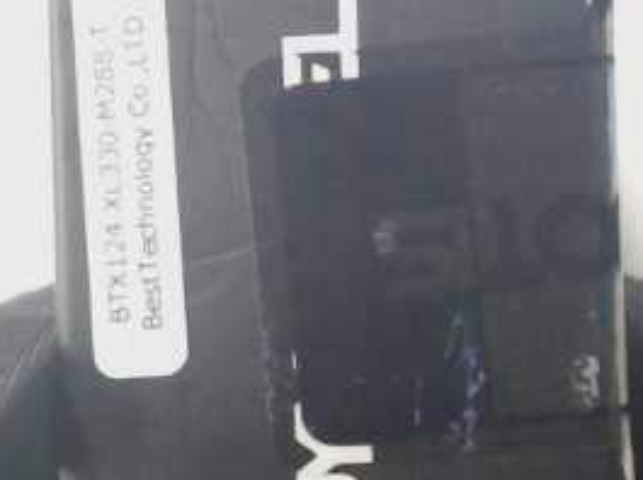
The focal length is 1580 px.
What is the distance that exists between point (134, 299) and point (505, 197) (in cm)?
3.0

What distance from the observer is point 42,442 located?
0.125 m

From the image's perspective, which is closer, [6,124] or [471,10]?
[471,10]

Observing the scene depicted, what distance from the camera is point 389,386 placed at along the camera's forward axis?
0.124 m

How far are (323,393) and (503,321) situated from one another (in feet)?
0.050

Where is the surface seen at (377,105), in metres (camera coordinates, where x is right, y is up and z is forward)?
(0.004, 0.011, 0.125)

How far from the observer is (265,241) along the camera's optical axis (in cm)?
12.5

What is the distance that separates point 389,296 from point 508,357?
0.034ft

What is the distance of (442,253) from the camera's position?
124mm

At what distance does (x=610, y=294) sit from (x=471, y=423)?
0.015 m

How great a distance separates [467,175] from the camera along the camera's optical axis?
4.89 inches

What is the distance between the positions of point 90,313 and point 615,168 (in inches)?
1.70

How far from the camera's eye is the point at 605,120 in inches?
4.93

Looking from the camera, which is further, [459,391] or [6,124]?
[6,124]

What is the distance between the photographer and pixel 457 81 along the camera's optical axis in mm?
124

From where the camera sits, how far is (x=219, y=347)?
0.125 metres

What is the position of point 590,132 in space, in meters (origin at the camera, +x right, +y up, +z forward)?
(0.021, 0.008, 0.125)

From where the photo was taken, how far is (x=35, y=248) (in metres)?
0.191

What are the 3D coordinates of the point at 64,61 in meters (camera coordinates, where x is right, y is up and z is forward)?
(-0.021, 0.014, 0.127)

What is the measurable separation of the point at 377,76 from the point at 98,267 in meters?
0.027
